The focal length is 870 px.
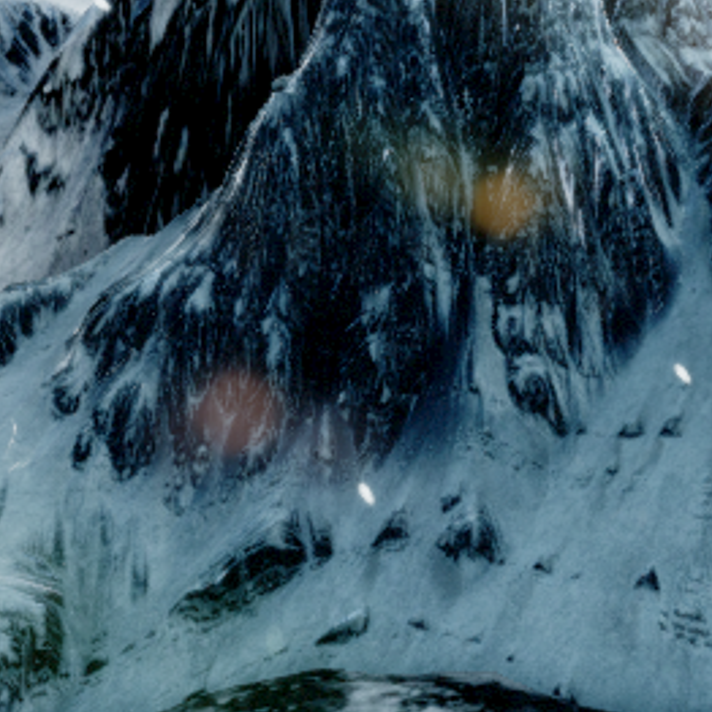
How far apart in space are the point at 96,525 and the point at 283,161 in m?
2.13

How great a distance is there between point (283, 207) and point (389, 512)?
181cm

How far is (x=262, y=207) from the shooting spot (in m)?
4.82

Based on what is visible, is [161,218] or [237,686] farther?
[161,218]

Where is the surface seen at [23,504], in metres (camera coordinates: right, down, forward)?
(-1.52, 0.66, 4.12)

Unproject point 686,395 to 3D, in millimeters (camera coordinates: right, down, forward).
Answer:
(1519, 167, 3952)

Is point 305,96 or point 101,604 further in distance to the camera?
point 305,96

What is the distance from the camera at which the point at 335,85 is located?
16.6ft

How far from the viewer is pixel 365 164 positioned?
4.82m

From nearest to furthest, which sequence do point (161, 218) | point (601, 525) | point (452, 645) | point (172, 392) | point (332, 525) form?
point (452, 645) → point (601, 525) → point (332, 525) → point (172, 392) → point (161, 218)

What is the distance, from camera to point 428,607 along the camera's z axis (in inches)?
137

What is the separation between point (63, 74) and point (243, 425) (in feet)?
12.4

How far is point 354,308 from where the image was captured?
455 cm

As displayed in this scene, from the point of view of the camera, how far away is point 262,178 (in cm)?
486

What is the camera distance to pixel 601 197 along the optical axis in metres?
4.64

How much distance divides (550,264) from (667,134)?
140cm

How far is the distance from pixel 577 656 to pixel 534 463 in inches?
41.4

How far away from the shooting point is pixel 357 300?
15.0ft

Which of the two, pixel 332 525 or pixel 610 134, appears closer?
pixel 332 525

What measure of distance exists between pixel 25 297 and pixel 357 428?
8.03 feet

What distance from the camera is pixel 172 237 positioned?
5.59 metres

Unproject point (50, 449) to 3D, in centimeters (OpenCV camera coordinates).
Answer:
(-152, 45, 445)

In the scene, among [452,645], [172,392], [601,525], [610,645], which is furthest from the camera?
[172,392]
